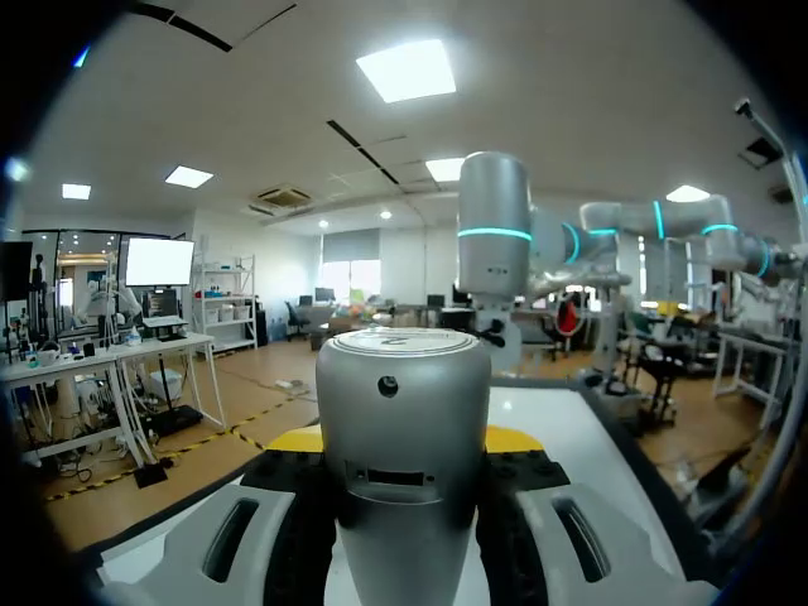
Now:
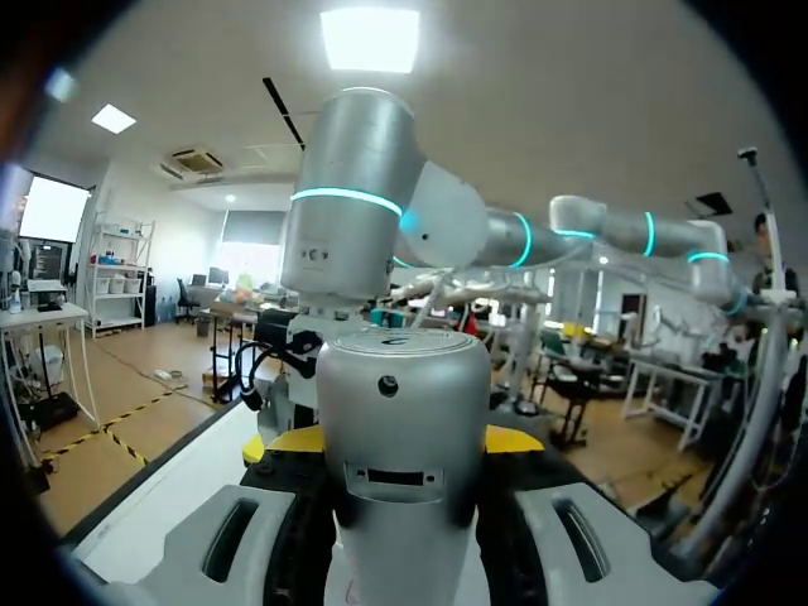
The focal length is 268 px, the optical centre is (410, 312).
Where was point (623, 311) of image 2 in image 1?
[712, 281]
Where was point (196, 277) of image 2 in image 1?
[302, 298]
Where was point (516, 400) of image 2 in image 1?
[609, 382]
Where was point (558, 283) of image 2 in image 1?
[647, 260]
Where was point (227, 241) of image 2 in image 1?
[327, 262]
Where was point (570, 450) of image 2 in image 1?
[658, 429]
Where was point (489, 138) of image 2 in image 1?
[547, 132]
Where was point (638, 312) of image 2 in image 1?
[725, 281]
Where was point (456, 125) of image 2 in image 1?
[514, 127]
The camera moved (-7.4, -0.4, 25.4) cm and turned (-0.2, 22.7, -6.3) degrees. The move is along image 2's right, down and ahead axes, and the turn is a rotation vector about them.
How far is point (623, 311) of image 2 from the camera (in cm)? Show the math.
Match in image 1: (712, 281)
Lens distortion: too large to triangulate
Depth by eye ~ 452.9 cm
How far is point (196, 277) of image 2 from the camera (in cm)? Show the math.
Match in image 1: (302, 298)
Lens distortion: too large to triangulate
Depth by eye ~ 382.3 cm
